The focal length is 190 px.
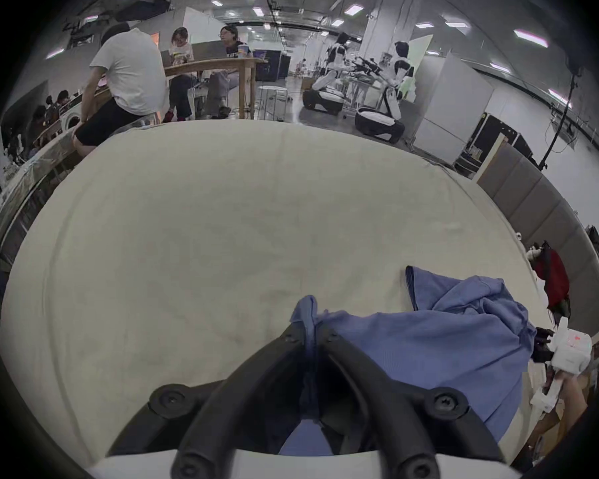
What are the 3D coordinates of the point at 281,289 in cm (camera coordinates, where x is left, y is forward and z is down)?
(2.2, 22.2, 6.0)

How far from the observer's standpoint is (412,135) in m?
2.333

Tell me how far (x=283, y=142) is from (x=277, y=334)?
490mm

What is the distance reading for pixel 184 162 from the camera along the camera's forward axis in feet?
1.229

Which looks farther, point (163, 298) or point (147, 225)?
point (147, 225)

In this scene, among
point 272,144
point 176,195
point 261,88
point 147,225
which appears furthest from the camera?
point 261,88

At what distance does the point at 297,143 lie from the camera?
507 millimetres

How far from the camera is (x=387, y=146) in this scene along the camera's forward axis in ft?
2.218

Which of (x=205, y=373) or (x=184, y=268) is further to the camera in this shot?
(x=184, y=268)

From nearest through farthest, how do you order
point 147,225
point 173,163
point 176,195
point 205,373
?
point 205,373 → point 147,225 → point 176,195 → point 173,163

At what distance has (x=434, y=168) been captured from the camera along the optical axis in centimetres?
67.4

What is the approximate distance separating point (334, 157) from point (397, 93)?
256.9 cm

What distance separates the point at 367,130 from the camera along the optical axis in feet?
7.344

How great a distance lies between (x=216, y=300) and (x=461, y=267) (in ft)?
1.471

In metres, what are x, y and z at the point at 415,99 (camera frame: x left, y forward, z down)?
(-1.847, 2.142, -2.299)

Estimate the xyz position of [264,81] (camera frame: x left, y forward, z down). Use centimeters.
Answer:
(139.0, 553.6, -604.6)

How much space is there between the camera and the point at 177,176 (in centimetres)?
33.6

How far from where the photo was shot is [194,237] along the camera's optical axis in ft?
0.817

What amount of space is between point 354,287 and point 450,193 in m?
0.600

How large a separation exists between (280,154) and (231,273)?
0.337m

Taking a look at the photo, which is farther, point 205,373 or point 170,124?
point 170,124

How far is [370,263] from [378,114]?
2.750m

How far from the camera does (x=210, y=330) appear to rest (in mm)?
175
